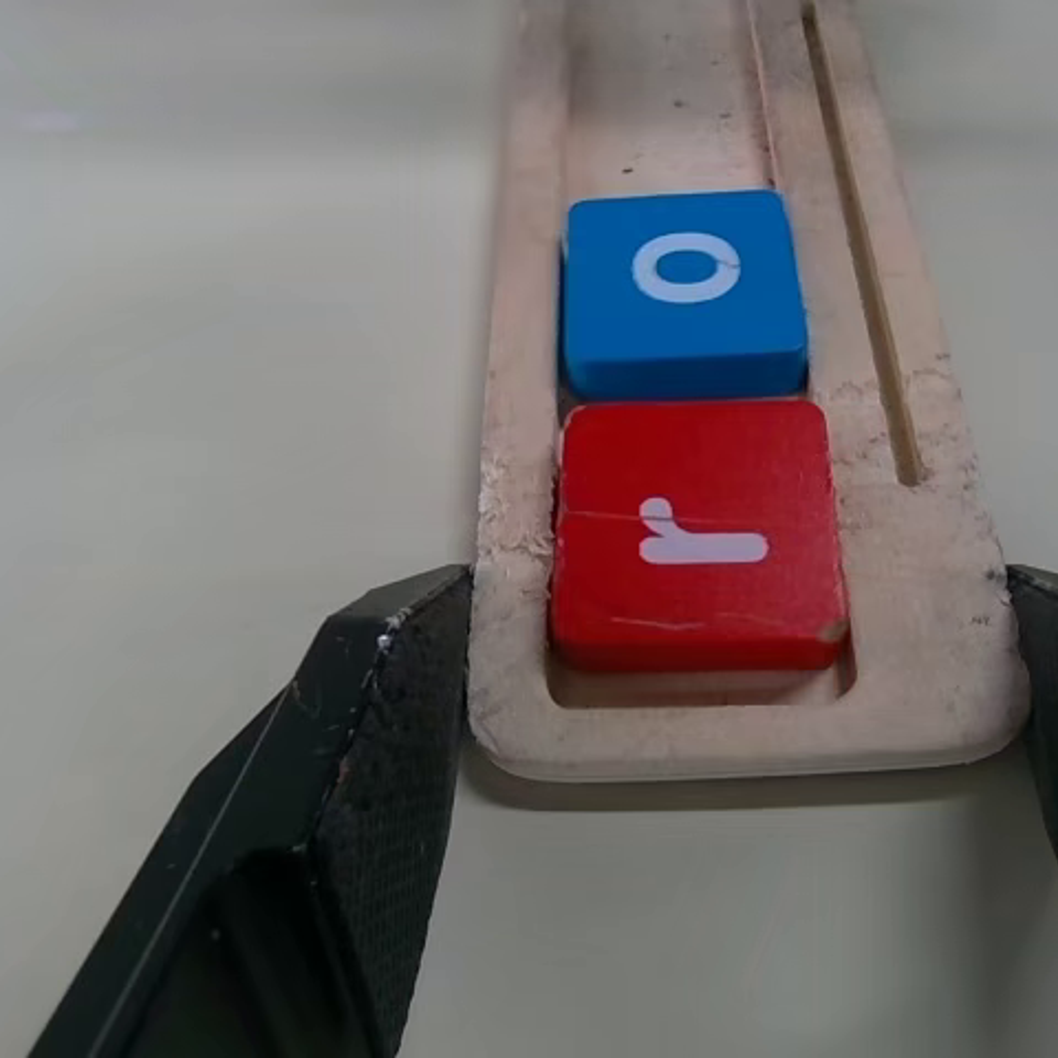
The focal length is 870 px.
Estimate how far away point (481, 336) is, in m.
0.13
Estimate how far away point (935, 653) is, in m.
0.09
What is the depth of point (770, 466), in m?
0.10
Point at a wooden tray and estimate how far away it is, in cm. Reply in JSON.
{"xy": [640, 98], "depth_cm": 14.8}
